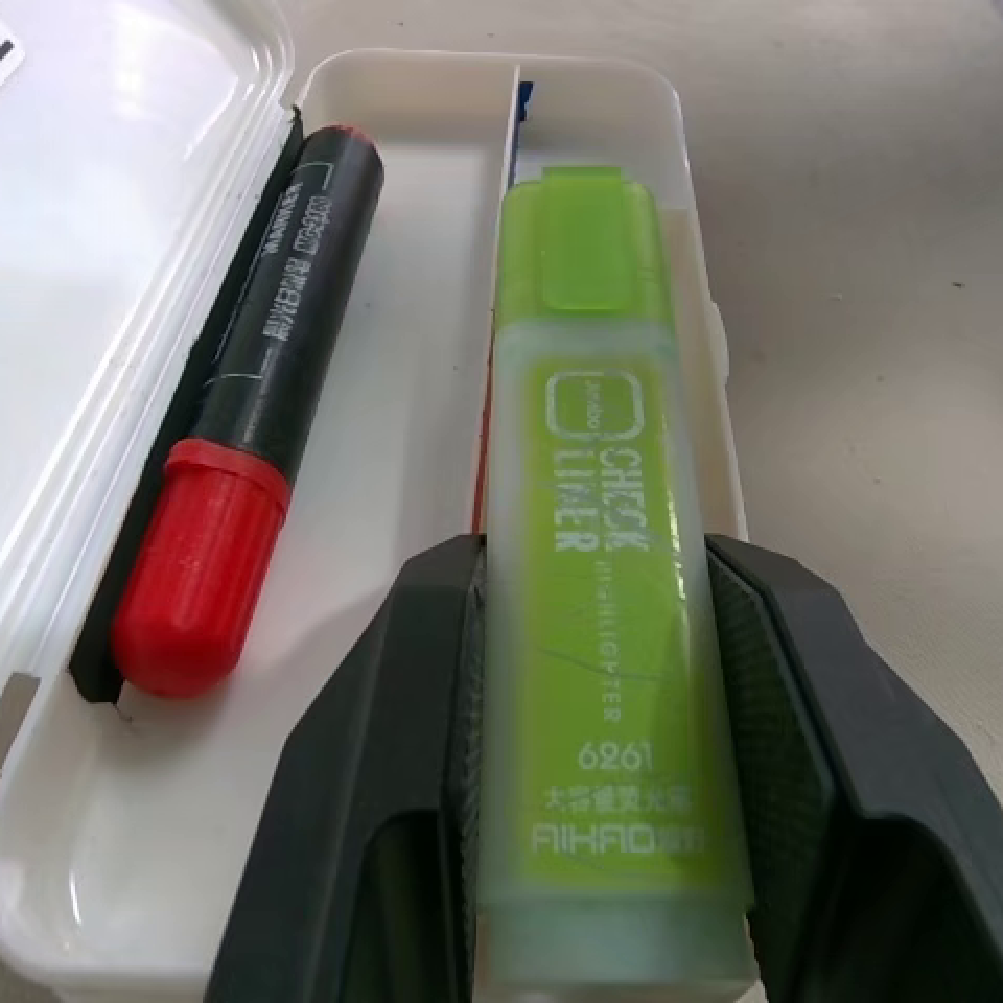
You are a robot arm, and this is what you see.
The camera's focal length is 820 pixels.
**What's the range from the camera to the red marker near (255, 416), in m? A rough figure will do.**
~0.12m

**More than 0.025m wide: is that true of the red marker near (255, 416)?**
No

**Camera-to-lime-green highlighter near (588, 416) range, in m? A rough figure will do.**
~0.10m

